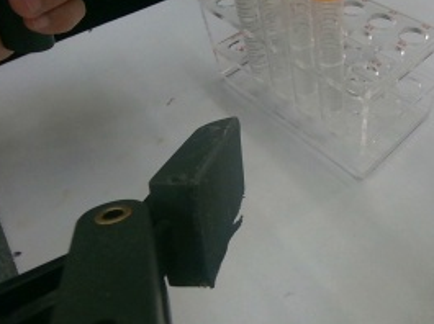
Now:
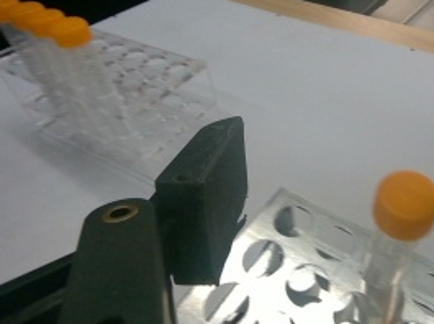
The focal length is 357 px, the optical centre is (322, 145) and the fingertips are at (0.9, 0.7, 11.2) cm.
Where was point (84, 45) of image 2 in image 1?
out of view
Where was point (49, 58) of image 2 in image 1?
[274, 5]
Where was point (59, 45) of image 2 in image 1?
out of view
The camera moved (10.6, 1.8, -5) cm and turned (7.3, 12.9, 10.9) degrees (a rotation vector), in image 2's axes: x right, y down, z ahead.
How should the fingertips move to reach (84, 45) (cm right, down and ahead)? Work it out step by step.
Same point in image 1: out of view, so can't triangulate
Estimated depth ≈ 22.1 cm
Right of the camera ≈ -14.9 cm
Down from the camera ≈ -6.3 cm
Offset = (right, down, depth) - fingertips = (-14.9, -6.3, 22.1) - (0.9, 0.7, 11.2) = (-15.8, -7.0, 10.9) cm
Would closing now pinch that exact spot? no
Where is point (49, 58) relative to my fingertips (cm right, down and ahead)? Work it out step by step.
Same point in image 1: (274, 5)
Lens distortion: small
Without the rotation = (274, 5) rotated by (-7.3, -12.9, -10.9) degrees = (170, 67)
Disparity in x = 170 - 49 = 121 px
Pixels from centre = 170 - 322 = -152 px
Depth = (focal length * move right - pixels from centre * move ahead) / disparity = (357 * 10.6 - (-152) * (-5)) / 121 = (3784.2 - 760) / 121 = 3024.2 / 121 = 25.0 cm
Right of the camera ≈ -19.3 cm
Down from the camera ≈ -6.2 cm
Offset = (right, down, depth) - fingertips = (-19.3, -6.2, 25.0) - (0.9, 0.7, 11.2) = (-20.2, -6.9, 13.8) cm
Would closing now pinch that exact spot? no
